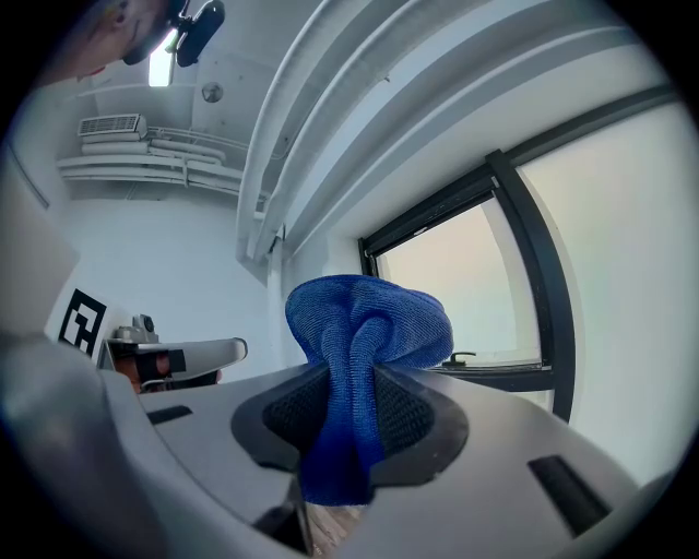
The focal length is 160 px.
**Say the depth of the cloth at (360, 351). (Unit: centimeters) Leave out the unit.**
10.0

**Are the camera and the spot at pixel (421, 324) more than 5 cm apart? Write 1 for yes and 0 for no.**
1

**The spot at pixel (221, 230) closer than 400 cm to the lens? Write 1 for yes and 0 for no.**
1

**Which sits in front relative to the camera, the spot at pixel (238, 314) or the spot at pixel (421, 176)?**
spot at pixel (421, 176)

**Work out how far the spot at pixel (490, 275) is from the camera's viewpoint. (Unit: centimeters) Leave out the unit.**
59.5

